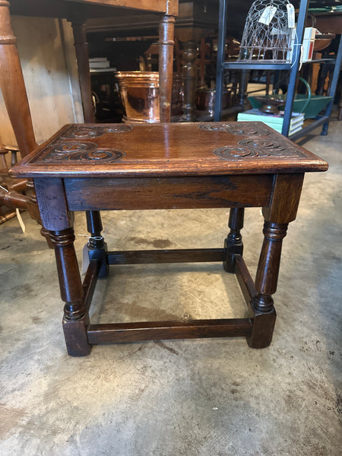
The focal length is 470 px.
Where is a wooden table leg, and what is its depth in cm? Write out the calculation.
Location: (64, 263)
Edge pixels: (49, 179), (81, 356)
Span in the image = sqrt((81 - 49)^2 + (356 - 179)^2) = 180 px
True span ≈ 28.5 cm
Depth = focal length * true span / span in the image = 470 * 28.5 / 180 = 74.4 cm
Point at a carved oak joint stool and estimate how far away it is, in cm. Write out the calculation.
Location: (167, 186)
Edge pixels: (42, 218), (297, 202)
Span in the image = sqrt((297 - 42)^2 + (218 - 202)^2) = 256 px
True span ≈ 39.1 cm
Depth = focal length * true span / span in the image = 470 * 39.1 / 256 = 71.8 cm
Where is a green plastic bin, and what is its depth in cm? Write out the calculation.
Location: (302, 102)
Edge pixels: (249, 101), (330, 100)
Span in the image = sqrt((330 - 249)^2 + (101 - 100)^2) = 81 px
True span ≈ 33.4 cm
Depth = focal length * true span / span in the image = 470 * 33.4 / 81 = 193.8 cm
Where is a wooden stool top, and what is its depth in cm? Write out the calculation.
Location: (166, 151)
Edge pixels: (14, 167), (326, 163)
Span in the image = sqrt((326 - 14)^2 + (167 - 163)^2) = 312 px
True span ≈ 48.2 cm
Depth = focal length * true span / span in the image = 470 * 48.2 / 312 = 72.6 cm
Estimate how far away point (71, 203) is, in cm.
70.0
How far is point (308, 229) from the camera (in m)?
1.234
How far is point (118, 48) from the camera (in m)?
2.328
